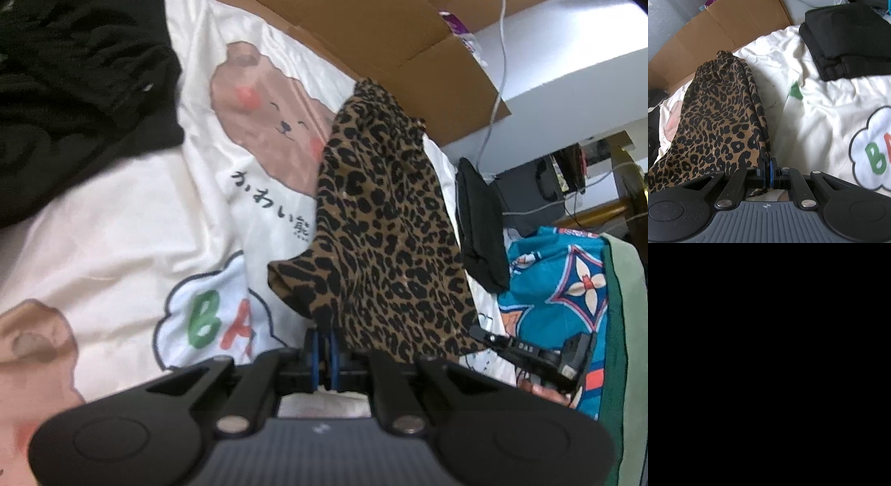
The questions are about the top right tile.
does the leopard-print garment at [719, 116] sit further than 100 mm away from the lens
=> Yes.
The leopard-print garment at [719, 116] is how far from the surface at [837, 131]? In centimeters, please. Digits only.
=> 23.3
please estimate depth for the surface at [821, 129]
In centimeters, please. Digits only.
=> 20.9
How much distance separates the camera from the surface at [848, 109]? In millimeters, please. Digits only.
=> 200
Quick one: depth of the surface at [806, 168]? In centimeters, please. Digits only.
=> 19.0
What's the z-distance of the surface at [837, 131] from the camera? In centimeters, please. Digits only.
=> 19.8
